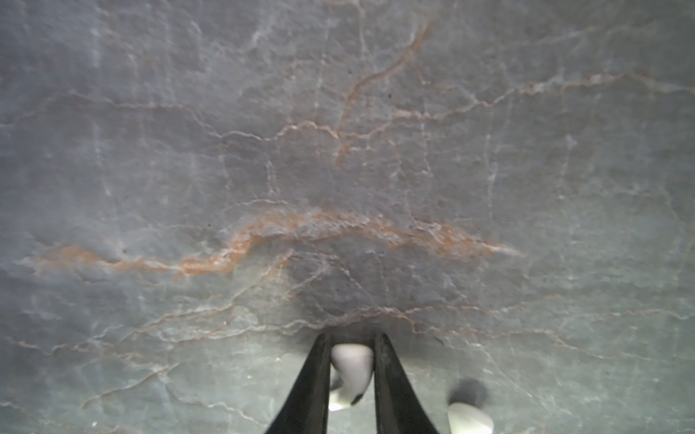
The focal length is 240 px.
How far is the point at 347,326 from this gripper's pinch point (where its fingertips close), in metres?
0.009

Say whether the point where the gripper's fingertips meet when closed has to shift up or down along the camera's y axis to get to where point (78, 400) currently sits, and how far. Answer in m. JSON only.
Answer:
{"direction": "down", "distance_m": 0.027}

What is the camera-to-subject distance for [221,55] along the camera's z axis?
0.071 metres

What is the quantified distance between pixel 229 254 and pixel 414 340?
0.076 metres

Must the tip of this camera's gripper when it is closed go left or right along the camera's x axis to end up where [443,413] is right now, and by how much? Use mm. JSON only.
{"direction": "right", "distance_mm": 40}

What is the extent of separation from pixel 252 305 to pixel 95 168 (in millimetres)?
68

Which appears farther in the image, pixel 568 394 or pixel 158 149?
pixel 568 394

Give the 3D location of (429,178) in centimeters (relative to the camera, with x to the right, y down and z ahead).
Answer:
(2.6, -1.0, 7.9)

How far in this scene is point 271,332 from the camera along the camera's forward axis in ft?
0.314

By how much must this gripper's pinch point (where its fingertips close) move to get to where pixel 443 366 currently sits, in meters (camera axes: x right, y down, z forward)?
(0.037, 0.008, 0.003)

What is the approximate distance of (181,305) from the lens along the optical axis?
9.4 cm

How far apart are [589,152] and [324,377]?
108 mm

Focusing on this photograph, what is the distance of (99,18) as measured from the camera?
7.0 cm

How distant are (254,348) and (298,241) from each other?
48mm

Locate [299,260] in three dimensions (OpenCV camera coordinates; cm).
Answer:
(-1.8, 1.6, 8.7)

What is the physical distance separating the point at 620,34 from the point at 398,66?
2.42 inches

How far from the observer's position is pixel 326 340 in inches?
3.51

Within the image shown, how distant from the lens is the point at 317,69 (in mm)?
72

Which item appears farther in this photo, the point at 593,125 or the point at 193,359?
the point at 193,359

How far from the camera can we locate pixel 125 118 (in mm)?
77

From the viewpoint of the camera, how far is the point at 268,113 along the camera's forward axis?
7.5cm

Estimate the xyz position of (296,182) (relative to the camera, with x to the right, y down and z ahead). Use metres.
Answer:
(-0.017, -0.009, 0.080)

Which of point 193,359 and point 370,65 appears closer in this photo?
point 370,65

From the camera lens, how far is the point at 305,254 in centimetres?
8.7

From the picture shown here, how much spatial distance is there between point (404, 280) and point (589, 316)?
0.070 m
